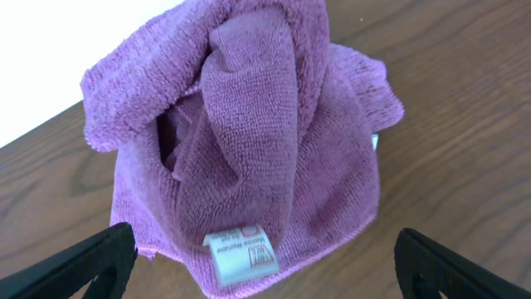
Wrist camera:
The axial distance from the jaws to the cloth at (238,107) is four centimetres.
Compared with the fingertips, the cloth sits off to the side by one centimetre to the left.
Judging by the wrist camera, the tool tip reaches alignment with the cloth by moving up.
